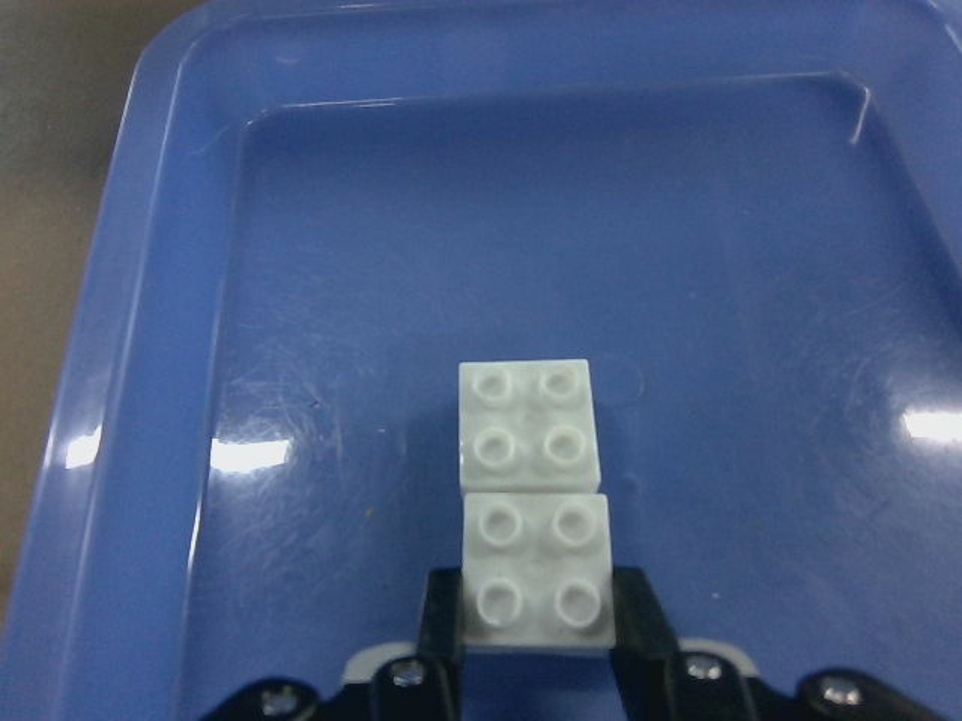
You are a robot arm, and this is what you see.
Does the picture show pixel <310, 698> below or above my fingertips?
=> below
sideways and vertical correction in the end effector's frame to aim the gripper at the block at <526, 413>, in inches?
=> left by 0.1 in; up by 1.8 in
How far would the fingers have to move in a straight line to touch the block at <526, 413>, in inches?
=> 1.8 in
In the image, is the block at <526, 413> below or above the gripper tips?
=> above
